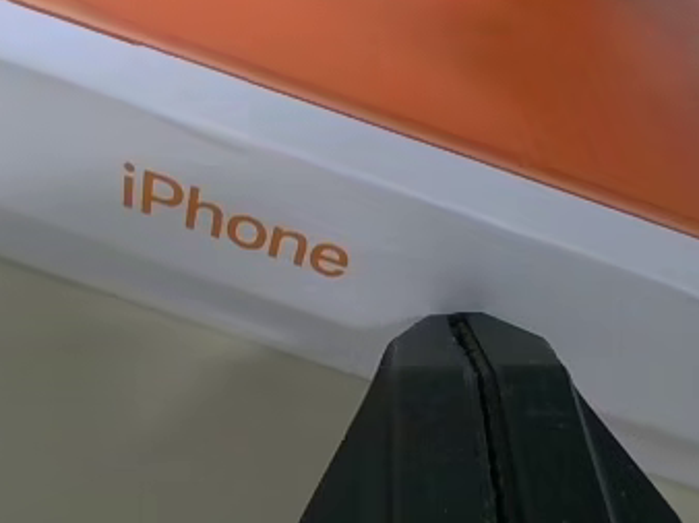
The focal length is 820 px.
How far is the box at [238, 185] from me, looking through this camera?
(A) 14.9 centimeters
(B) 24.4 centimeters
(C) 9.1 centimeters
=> C
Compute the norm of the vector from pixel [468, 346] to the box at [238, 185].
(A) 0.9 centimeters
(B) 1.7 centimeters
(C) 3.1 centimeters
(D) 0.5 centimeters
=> C
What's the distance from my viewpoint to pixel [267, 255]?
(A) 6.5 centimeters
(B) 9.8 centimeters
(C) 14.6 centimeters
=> B
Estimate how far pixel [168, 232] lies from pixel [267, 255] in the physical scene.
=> 1.2 centimeters
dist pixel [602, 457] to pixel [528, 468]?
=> 0.7 centimeters
